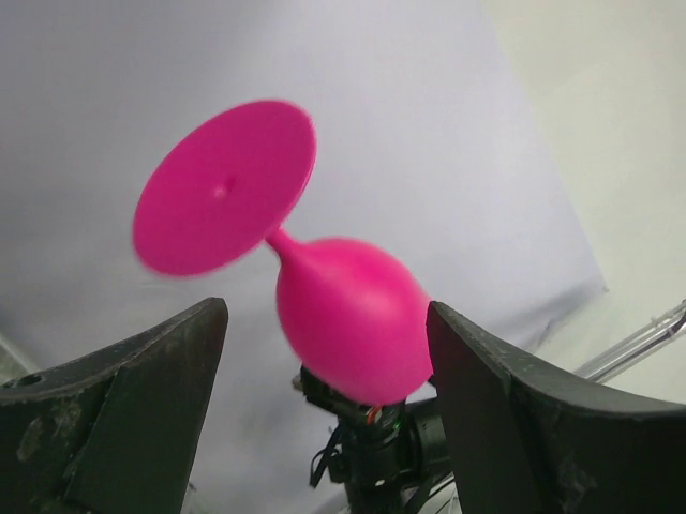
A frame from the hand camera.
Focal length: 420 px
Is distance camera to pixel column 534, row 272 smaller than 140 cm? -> yes
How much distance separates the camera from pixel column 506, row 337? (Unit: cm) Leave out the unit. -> 79.4
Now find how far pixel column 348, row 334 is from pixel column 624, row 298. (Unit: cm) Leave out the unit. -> 86.9
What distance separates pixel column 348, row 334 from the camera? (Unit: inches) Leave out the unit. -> 8.0
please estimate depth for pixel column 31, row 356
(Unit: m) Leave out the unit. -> 0.658
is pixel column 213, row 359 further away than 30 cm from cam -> no
